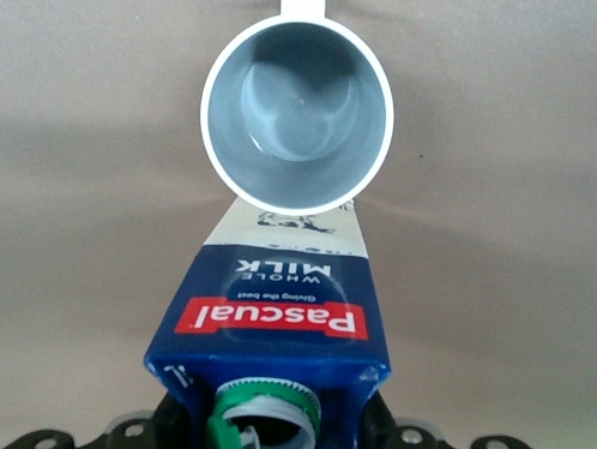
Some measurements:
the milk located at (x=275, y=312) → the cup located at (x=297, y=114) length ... 16 centimetres
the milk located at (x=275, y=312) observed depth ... 15 centimetres
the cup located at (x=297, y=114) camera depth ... 28 centimetres
